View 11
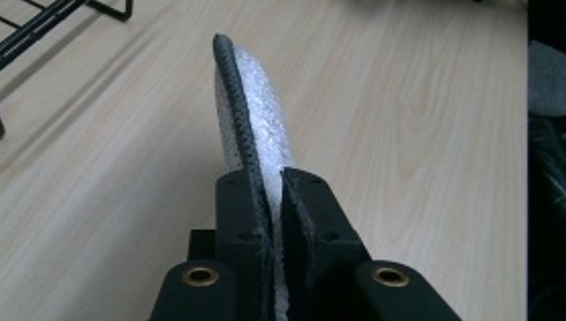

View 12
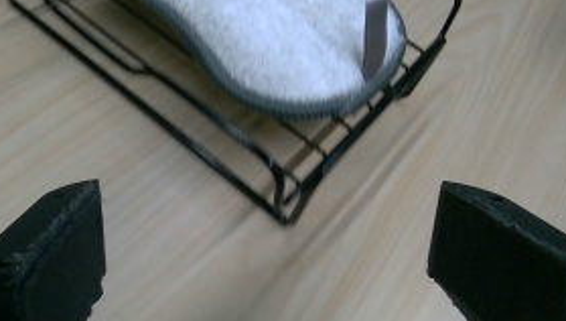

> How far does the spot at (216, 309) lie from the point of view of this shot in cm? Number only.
16.2
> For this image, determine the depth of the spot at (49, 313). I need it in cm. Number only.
6.5
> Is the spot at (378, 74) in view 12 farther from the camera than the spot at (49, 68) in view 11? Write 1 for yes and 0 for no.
0
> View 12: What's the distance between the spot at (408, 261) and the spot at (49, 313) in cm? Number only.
15.8
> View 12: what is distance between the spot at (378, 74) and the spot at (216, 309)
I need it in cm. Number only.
11.2
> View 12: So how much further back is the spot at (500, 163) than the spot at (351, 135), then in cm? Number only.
6.8
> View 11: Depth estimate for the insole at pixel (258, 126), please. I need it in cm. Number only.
13.2
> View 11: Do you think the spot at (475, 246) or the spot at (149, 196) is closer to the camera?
spot at (149, 196)
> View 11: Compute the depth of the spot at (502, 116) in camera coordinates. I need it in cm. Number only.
30.3
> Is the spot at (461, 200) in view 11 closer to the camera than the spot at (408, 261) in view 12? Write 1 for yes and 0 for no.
0
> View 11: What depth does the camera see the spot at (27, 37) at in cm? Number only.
17.0
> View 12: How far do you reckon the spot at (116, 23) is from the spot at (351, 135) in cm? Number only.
15.1
